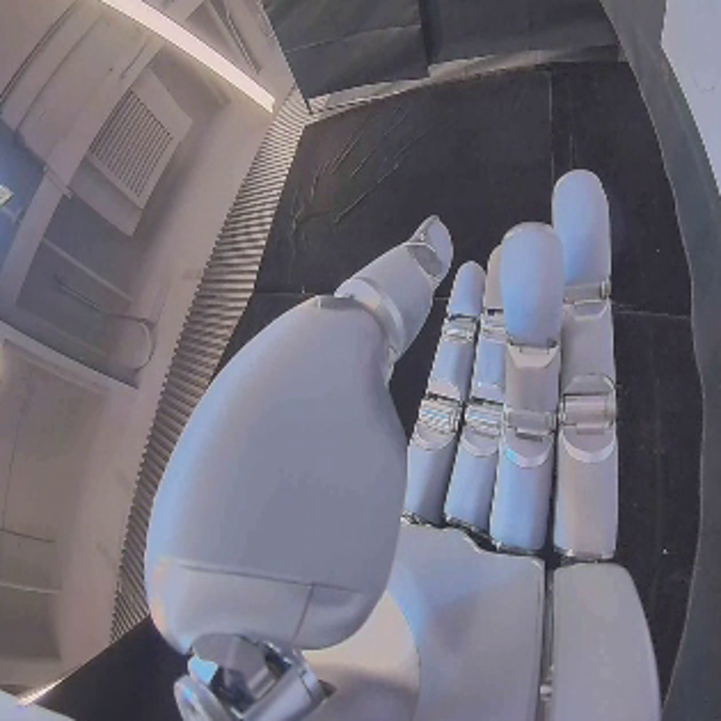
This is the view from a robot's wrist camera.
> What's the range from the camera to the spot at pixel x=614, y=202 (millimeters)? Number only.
597
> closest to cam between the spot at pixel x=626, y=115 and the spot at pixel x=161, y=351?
spot at pixel x=626, y=115
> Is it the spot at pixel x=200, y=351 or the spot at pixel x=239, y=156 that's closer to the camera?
spot at pixel x=200, y=351
